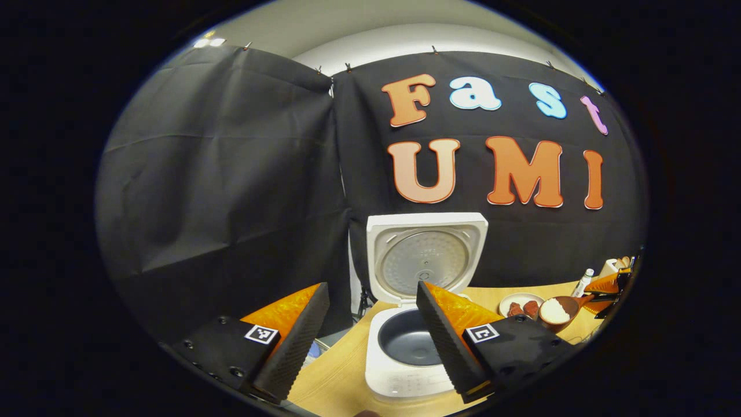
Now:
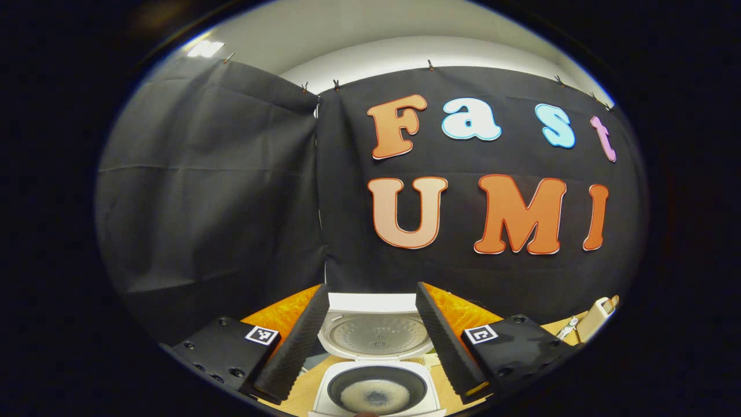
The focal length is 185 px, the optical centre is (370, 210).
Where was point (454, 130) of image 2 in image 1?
[461, 101]
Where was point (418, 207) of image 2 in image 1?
[435, 165]
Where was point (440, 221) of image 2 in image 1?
[456, 176]
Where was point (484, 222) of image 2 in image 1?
[494, 176]
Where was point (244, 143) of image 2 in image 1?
[273, 116]
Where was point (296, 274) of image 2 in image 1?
[324, 236]
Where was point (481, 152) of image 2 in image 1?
[486, 119]
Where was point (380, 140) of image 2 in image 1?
[396, 111]
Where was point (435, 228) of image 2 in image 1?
[451, 182]
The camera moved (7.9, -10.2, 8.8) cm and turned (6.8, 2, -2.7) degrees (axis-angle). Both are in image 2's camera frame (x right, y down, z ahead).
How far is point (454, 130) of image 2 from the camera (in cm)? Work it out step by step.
Match in image 1: (461, 101)
Lens distortion: too large to triangulate
Estimated depth ≈ 60.0 cm
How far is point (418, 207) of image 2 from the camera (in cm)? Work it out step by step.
Match in image 1: (435, 165)
Lens distortion: too large to triangulate
Estimated depth ≈ 68.5 cm
